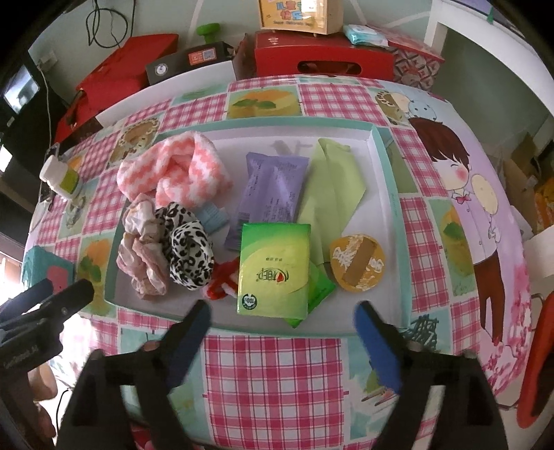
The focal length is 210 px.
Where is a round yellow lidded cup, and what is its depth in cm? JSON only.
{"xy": [357, 263], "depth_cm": 16.8}
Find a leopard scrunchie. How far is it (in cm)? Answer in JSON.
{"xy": [190, 249], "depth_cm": 15.1}
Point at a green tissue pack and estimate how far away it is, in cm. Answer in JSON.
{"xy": [274, 270], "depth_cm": 13.6}
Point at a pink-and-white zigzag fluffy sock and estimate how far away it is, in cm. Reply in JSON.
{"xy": [180, 170], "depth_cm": 20.2}
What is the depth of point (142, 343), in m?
0.17
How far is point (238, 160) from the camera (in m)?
0.24
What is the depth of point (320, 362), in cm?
16.1
